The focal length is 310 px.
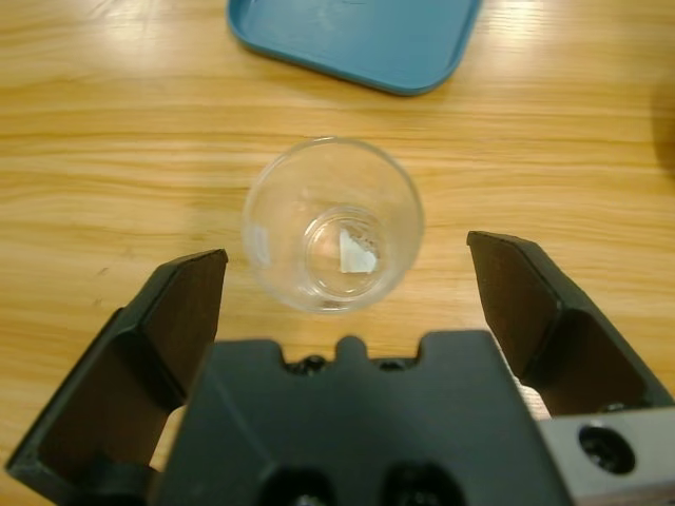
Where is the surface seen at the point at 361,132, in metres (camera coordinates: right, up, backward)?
(0.011, 0.095, -0.211)

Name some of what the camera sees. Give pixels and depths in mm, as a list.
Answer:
- tumbler (332, 224): 203 mm

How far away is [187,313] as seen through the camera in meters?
0.09

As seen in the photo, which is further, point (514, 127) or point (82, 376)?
point (514, 127)

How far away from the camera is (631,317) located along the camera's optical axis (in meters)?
0.18

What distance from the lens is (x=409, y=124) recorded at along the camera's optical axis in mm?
209

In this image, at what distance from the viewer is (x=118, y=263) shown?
0.701ft

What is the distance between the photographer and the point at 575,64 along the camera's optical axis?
20.6cm

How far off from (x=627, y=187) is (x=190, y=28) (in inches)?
12.68

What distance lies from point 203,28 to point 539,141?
0.25 m

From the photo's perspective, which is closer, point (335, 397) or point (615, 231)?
point (335, 397)

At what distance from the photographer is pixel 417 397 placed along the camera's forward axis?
0.157 feet

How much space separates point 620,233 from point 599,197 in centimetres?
2.5

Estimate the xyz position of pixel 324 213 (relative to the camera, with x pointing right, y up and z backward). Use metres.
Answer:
(-0.013, 0.039, -0.201)

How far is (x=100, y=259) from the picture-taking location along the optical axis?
0.21 m

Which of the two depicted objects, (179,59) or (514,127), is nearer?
(514,127)

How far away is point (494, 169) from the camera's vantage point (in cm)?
20.2

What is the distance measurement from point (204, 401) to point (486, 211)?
0.20m
